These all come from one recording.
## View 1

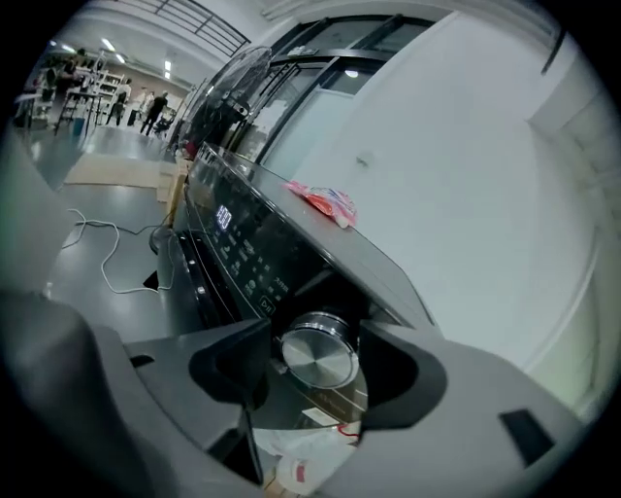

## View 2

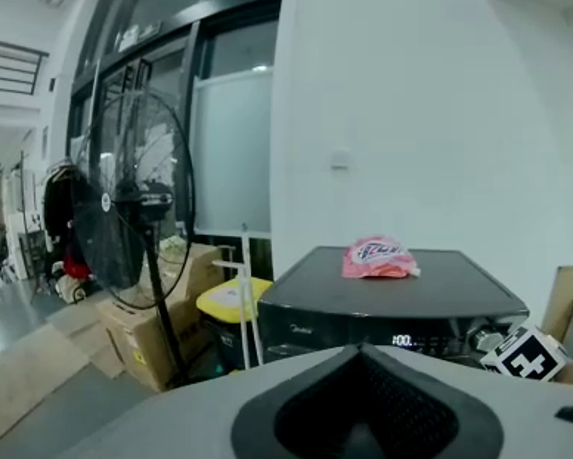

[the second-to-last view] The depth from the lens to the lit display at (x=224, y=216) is 6.6 inches.
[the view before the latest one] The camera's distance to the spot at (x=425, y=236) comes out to 26.7 inches.
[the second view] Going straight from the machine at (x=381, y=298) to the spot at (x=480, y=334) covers 8.6 inches.
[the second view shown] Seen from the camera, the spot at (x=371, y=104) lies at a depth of 38.7 inches.
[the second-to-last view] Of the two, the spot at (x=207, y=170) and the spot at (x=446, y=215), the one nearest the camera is the spot at (x=207, y=170).
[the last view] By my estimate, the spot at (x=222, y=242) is 78.3 inches from the camera.
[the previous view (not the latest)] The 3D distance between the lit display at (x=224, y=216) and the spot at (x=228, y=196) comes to 1.1 inches.
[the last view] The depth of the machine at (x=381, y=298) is 17.2 inches.
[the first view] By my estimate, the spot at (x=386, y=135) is 28.6 inches from the camera.
